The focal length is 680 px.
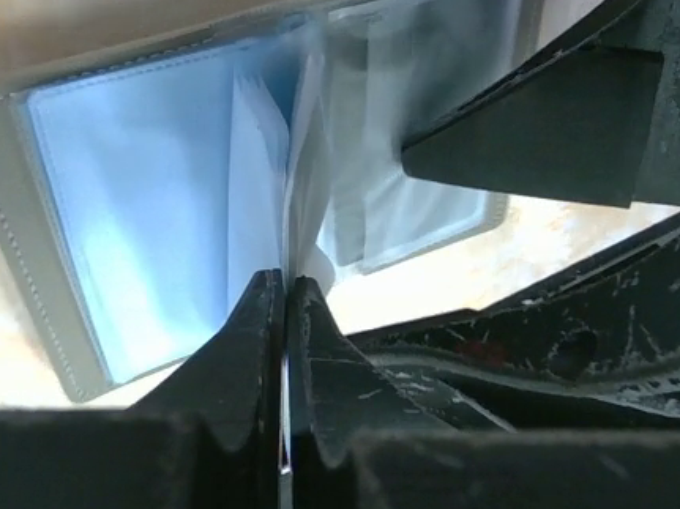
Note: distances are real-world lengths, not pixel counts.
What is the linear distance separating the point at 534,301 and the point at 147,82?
0.325 feet

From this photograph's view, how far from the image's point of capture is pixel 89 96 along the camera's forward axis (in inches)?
5.97

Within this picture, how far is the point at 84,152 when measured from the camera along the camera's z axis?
0.523ft

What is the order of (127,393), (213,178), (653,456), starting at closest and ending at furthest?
(653,456) < (213,178) < (127,393)

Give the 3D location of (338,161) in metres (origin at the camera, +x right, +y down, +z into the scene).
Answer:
(-0.001, -0.026, 0.191)

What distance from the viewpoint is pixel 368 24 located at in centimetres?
16.9

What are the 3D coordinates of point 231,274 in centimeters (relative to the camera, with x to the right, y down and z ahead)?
(-3.2, 0.6, 19.9)

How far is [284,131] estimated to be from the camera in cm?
16.4

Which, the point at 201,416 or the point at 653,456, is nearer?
the point at 653,456

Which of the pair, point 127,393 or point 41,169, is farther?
point 127,393

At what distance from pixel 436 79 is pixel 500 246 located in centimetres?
9.5

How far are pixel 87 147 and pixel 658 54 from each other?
130mm

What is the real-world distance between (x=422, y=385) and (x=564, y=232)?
166 millimetres

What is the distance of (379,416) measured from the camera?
0.078 meters

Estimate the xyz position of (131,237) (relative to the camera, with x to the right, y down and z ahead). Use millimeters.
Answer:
(-56, -5, 180)

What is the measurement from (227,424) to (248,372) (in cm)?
1.8

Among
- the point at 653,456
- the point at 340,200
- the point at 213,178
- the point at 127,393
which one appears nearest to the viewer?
the point at 653,456

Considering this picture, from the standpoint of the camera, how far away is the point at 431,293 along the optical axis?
0.263 m

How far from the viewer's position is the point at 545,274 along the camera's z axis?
0.945ft

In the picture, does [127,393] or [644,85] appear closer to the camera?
[644,85]

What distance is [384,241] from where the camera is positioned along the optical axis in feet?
0.728

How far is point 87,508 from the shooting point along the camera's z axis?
0.099 ft

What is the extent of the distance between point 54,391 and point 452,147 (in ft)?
0.466
